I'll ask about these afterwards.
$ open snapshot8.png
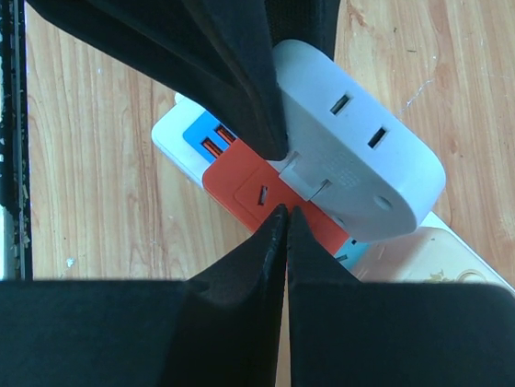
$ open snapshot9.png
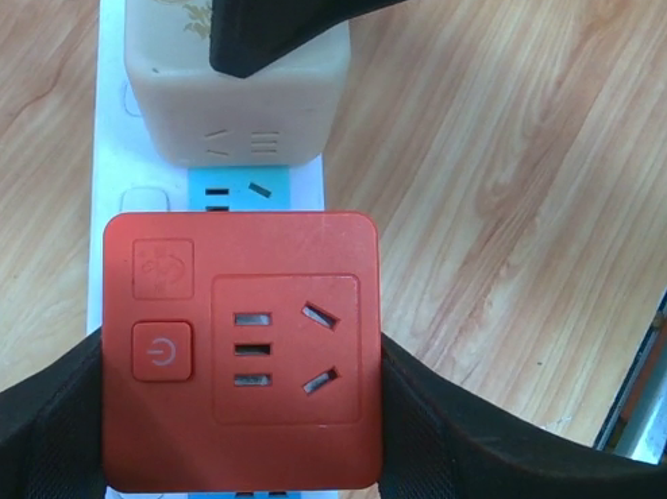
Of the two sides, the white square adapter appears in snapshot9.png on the left.
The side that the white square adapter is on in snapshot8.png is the right.
